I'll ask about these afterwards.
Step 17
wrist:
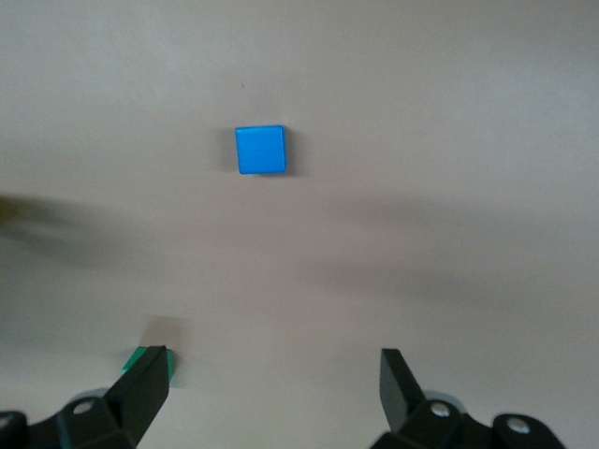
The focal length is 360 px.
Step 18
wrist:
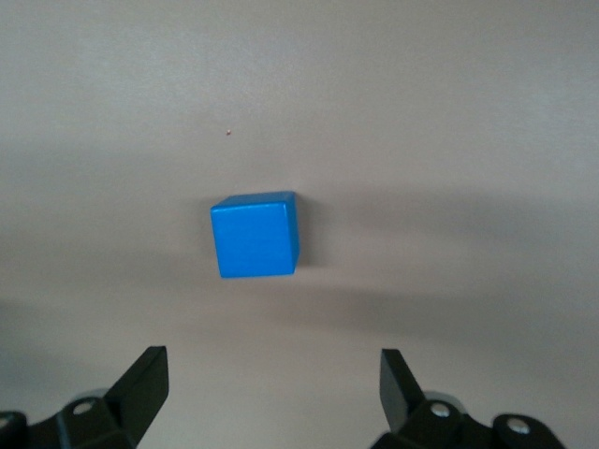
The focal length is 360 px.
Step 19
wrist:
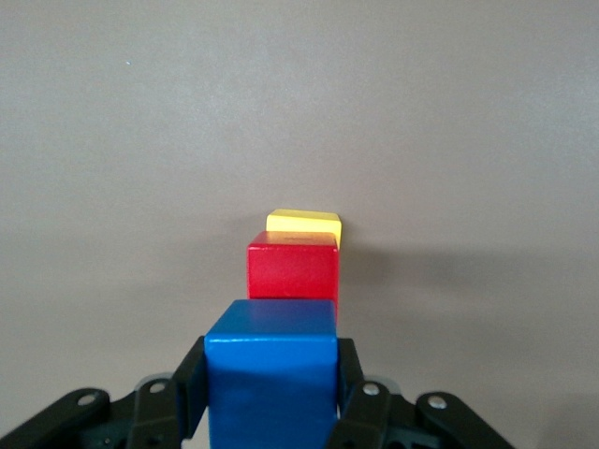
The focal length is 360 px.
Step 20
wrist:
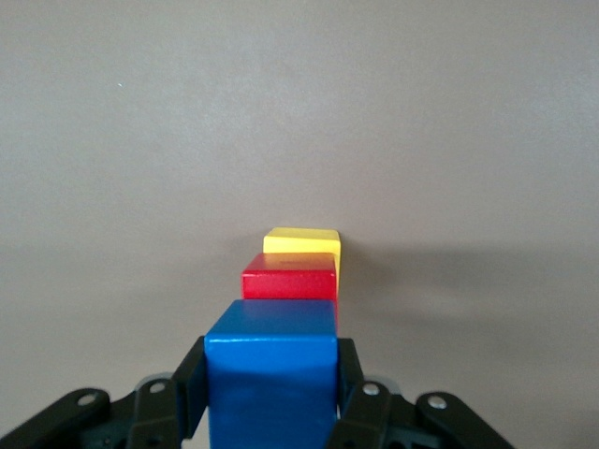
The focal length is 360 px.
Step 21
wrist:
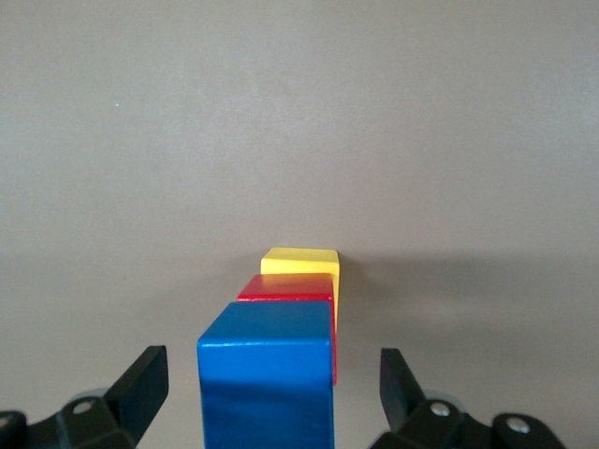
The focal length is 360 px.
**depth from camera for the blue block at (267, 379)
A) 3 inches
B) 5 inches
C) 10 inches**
B)

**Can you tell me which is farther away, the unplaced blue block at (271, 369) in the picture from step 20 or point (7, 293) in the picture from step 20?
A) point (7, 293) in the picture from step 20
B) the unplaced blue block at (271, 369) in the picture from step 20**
A)

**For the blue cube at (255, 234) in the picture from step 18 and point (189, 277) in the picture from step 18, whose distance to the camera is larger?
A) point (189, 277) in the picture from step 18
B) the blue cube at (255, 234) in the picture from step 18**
A)

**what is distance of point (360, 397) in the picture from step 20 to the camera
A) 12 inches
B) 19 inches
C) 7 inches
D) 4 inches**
D)

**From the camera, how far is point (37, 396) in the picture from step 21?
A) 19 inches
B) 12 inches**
B)

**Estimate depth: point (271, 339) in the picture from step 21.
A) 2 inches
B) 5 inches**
B)

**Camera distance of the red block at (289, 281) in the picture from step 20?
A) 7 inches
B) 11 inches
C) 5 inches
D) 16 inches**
A)

